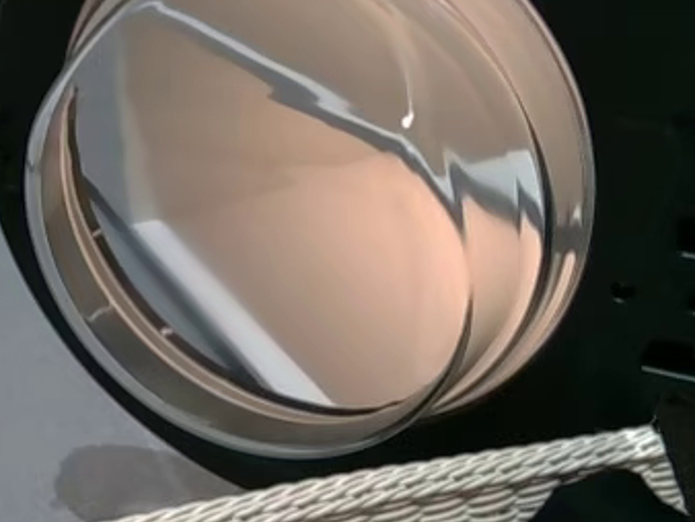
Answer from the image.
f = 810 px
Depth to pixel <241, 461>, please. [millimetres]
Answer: 457 millimeters
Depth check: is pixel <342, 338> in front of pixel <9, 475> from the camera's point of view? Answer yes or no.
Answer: yes
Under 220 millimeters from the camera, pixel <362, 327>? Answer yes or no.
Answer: no
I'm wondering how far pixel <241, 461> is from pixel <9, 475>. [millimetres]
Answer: 498 millimeters
